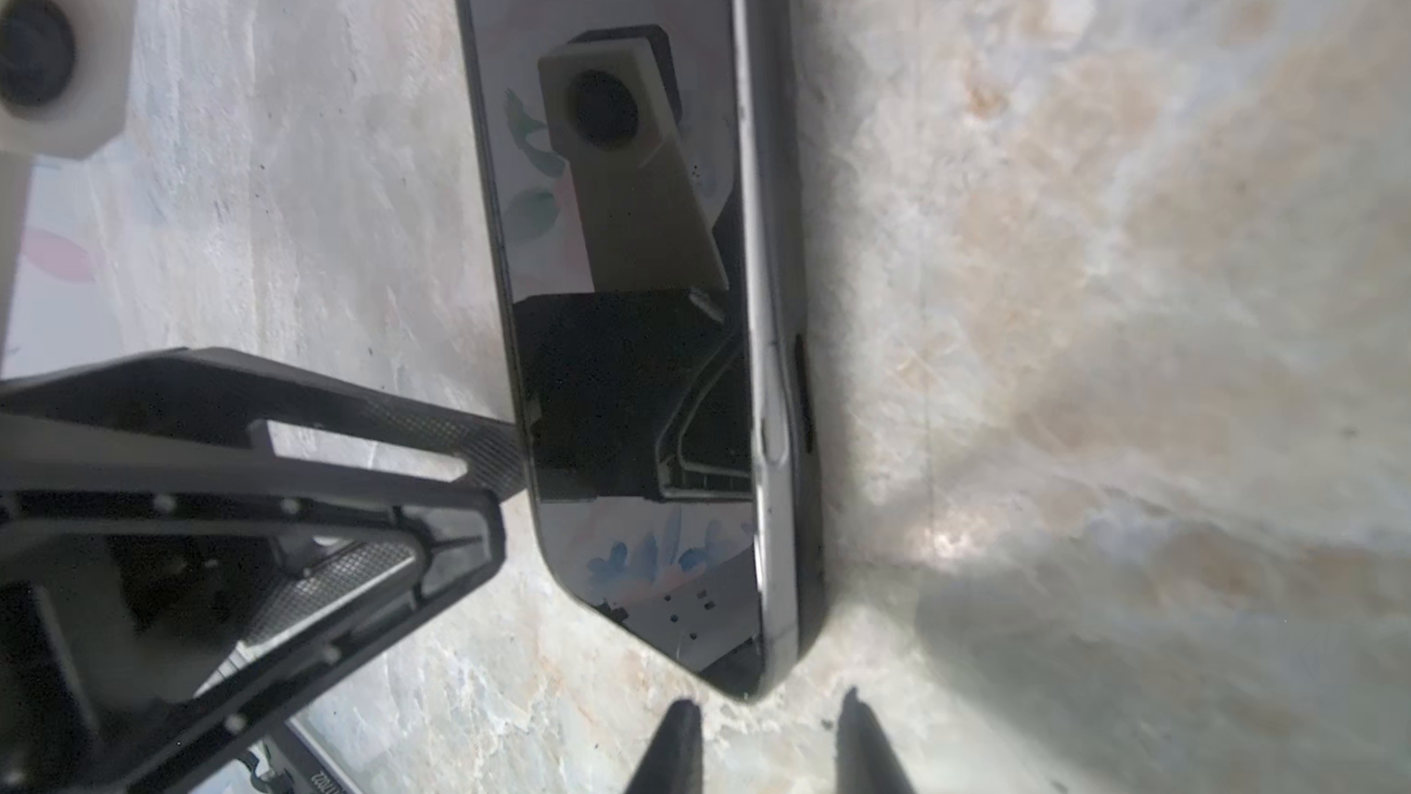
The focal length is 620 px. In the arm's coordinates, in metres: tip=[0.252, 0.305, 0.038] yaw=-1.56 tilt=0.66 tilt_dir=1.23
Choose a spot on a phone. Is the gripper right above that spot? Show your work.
Phone: at (688, 474)
Going straight down, the gripper lands at: (840, 648)
Error right in the image ≈ -0.018 m
Error up in the image ≈ 0.034 m
Image right, in the arm's axes = (cos(yaw), sin(yaw)) = (cos(-1.56), sin(-1.56)) = (0.011, -1.000)
Image up, in the arm's axes = (-sin(yaw), cos(yaw)) = (1.000, 0.011)
Move = error right × image right + error up × image up = -0.018 × (0.011, -1.000) + 0.034 × (1.000, 0.011) = (0.034, 0.018) m
Target = tip + move = (0.252, 0.305) + (0.034, 0.018) = (0.286, 0.323) m
Distance to move = √(0.034² + 0.018²) = 0.038 m
Lined up (within 0.02 m)? 0.038 ≥ 0.02, so no
